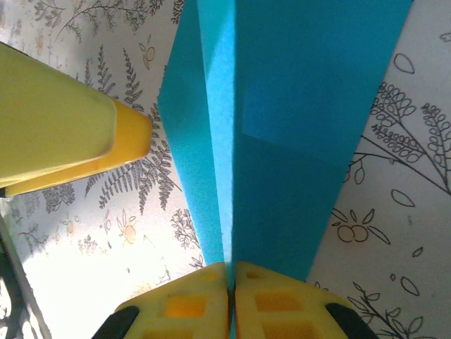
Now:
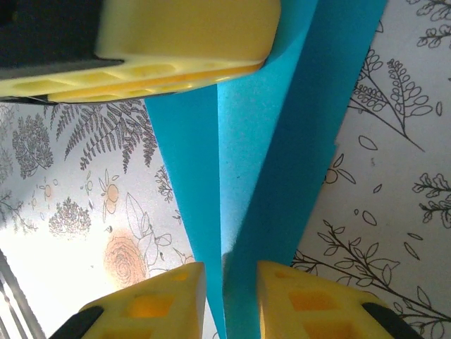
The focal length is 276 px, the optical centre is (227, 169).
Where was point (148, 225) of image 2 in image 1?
[165, 271]
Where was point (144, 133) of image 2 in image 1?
[159, 174]
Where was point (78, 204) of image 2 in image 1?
[98, 243]
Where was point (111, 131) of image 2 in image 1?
[128, 171]
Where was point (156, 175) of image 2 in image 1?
[172, 219]
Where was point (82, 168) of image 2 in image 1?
[101, 206]
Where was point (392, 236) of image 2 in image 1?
[440, 311]
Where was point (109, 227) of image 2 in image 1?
[127, 268]
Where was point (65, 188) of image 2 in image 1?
[85, 226]
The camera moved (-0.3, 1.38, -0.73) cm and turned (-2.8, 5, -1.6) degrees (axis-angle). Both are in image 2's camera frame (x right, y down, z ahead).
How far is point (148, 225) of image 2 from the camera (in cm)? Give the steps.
Match in image 1: (165, 271)
Lens distortion: small
Without the rotation = (165, 271) rotated by (2.8, -5, 1.6) degrees = (138, 256)
Disparity in y = 256 - 225 = 31 px
Pixels from centre = 256 - 169 = 87 px
Depth = (focal length * move down - pixels from centre * move ahead) / disparity = (276 * 1.38 - 87 * (-0.73)) / 31 = (380.88 - (-63.51)) / 31 = 444.39 / 31 = 14.3 cm
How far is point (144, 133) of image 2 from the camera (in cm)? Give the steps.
Match in image 1: (159, 174)
Lens distortion: small
Without the rotation = (159, 174) rotated by (2.8, -5, 1.6) degrees = (133, 158)
Disparity in y = 158 - 133 = 25 px
Pixels from centre = 158 - 169 = -11 px
Depth = (focal length * move down - pixels from centre * move ahead) / disparity = (276 * 1.38 - (-11) * (-0.73)) / 25 = (380.88 - 8.03) / 25 = 372.85 / 25 = 14.9 cm
